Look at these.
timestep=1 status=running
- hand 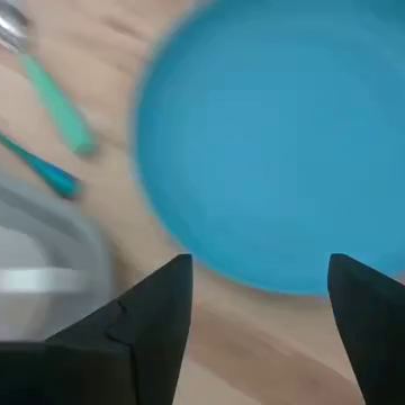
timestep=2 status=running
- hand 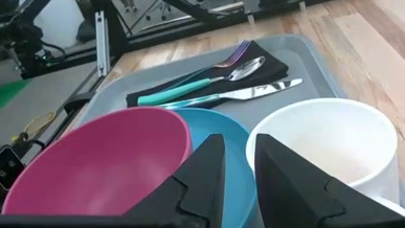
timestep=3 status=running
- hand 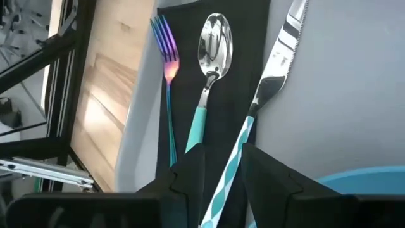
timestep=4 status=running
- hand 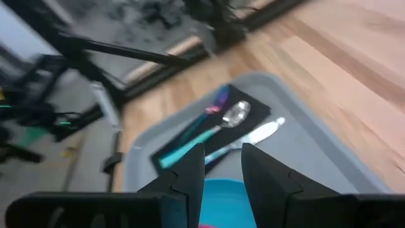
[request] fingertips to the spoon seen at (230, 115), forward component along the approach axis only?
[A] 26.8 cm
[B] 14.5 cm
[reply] A
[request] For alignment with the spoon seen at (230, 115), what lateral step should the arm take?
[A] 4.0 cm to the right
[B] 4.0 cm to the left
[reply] A
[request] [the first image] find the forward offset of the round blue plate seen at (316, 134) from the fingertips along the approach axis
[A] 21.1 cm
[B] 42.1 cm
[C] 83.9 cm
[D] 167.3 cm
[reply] A
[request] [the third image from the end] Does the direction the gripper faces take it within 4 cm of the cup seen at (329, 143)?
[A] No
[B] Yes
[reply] A
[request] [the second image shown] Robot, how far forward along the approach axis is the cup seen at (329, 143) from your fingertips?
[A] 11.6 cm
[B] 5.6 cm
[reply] A
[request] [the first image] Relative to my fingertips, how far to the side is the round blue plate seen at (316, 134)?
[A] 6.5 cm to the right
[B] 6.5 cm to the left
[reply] A
